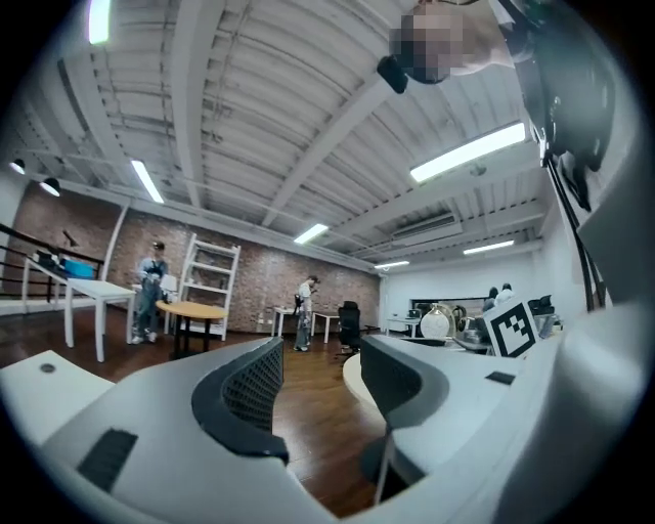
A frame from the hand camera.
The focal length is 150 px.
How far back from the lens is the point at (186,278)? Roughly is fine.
approximately 9 ft
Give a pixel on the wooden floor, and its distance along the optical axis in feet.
(307,384), 6 ft
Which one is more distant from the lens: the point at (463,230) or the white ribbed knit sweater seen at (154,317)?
not in frame
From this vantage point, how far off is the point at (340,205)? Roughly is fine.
approximately 10 ft
